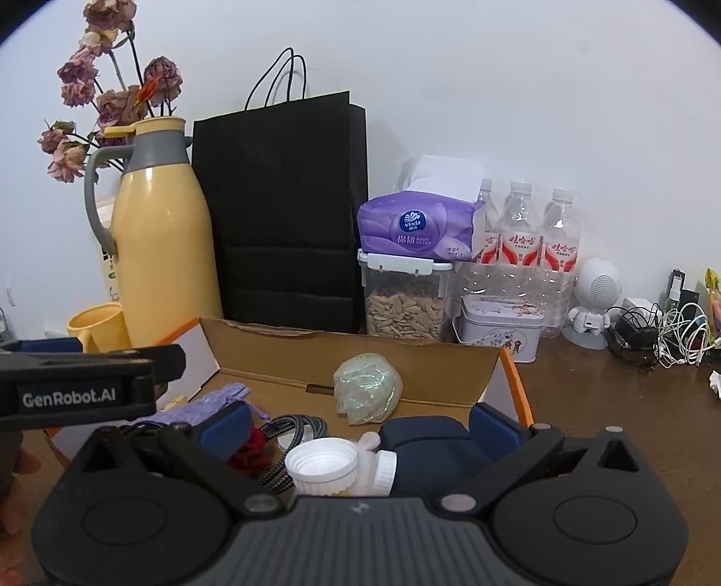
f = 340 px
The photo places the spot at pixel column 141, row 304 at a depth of 33.7 cm.
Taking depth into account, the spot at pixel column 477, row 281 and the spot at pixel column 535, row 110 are 29.2 cm apart.
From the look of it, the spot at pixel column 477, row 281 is 46.0 cm from the camera.
